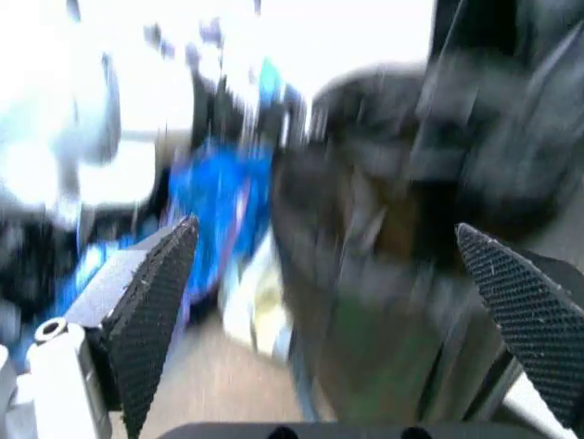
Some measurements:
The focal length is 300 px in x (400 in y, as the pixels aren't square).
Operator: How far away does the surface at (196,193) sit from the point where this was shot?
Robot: 0.668 meters
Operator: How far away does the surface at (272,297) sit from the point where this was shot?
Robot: 0.706 meters
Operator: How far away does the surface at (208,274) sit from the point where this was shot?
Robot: 0.650 meters
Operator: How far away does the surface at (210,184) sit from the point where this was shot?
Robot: 0.679 meters
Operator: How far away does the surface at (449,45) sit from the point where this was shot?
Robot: 0.422 meters
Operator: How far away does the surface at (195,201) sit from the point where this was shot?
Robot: 0.667 meters
